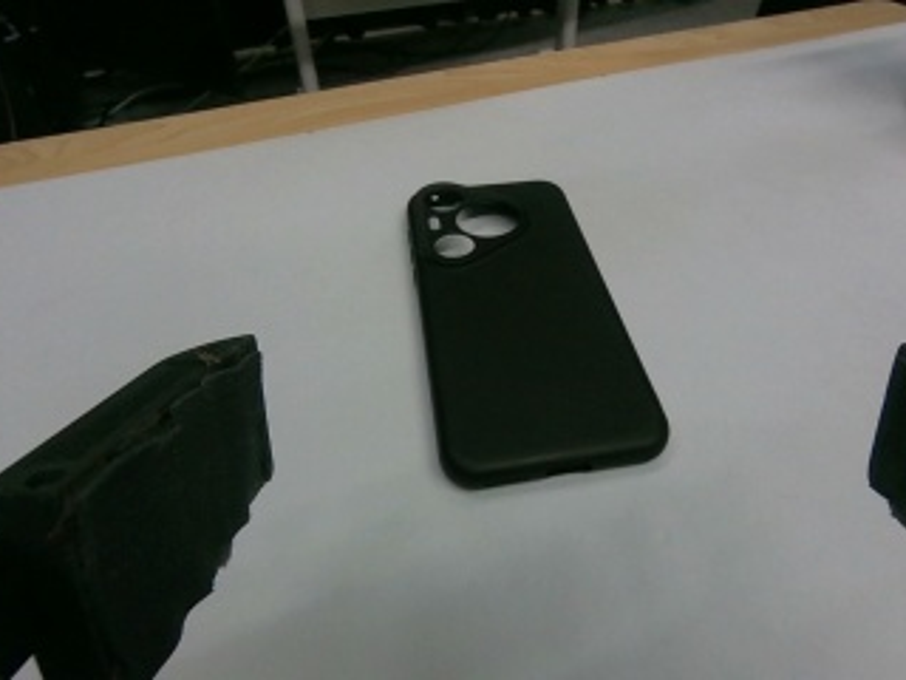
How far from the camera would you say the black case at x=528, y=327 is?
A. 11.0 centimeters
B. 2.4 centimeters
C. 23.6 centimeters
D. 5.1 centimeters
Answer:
C
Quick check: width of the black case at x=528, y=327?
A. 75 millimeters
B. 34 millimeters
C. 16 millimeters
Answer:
A
